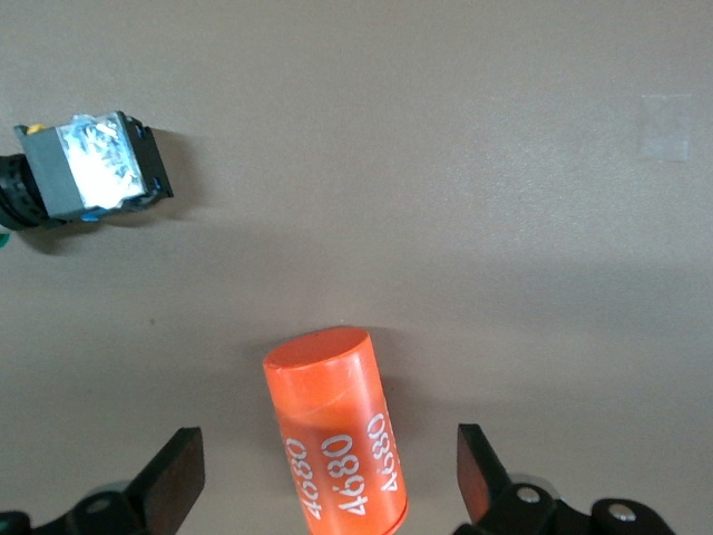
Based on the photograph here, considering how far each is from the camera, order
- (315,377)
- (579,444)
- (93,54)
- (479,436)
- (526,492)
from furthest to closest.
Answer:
(579,444), (93,54), (315,377), (479,436), (526,492)

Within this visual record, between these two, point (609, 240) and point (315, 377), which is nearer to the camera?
point (315, 377)

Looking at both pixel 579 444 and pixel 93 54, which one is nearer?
pixel 93 54

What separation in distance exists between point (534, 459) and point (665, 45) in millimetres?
202

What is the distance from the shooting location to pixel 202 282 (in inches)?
7.83

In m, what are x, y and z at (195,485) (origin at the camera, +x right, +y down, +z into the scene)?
(-0.055, 0.071, 0.143)

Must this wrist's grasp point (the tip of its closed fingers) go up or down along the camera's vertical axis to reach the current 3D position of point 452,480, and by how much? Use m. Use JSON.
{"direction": "down", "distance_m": 0.043}

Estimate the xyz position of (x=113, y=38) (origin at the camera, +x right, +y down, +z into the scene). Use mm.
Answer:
(-106, -100, 184)

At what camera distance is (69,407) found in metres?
0.20

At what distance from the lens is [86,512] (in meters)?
0.10

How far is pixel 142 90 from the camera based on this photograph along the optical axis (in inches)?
7.37

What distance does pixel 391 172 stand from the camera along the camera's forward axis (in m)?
0.19

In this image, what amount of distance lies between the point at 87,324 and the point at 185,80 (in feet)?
0.39

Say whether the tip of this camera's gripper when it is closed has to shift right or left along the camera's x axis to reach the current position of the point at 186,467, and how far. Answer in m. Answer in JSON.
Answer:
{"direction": "left", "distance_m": 0.044}

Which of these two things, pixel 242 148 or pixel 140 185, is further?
pixel 242 148

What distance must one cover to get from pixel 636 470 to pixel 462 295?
130 mm

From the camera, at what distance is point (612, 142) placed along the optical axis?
0.20m

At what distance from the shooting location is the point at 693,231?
20.2 cm

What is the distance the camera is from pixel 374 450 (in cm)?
17.3

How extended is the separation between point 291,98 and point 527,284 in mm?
137

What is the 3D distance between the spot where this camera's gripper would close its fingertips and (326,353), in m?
0.03

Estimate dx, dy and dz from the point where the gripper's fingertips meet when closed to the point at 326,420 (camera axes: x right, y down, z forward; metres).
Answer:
(-0.002, -0.005, 0.001)

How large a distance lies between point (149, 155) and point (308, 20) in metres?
0.09

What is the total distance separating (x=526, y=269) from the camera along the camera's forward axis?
20.2 centimetres

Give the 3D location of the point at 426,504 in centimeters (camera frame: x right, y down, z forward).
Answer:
(3.3, 11.8, 21.7)

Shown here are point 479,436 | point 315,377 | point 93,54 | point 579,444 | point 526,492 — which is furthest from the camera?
point 579,444
